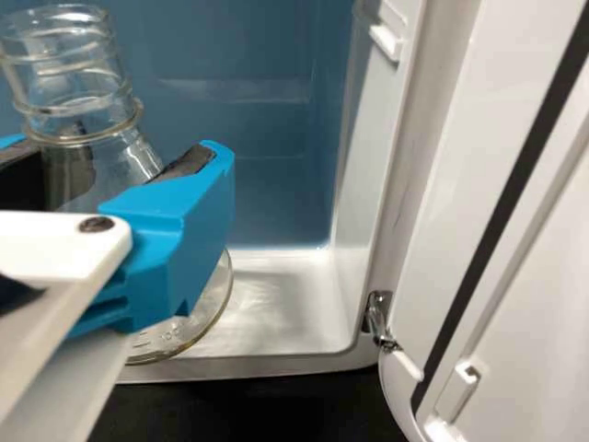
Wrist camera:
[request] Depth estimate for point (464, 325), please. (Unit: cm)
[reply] 15 centimeters
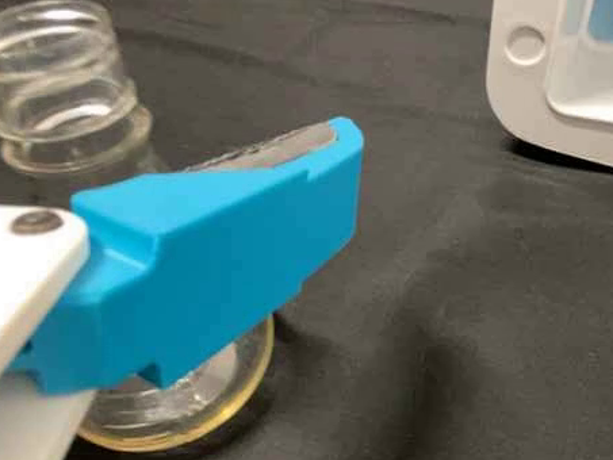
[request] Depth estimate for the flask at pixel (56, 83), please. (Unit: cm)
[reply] 14 centimeters
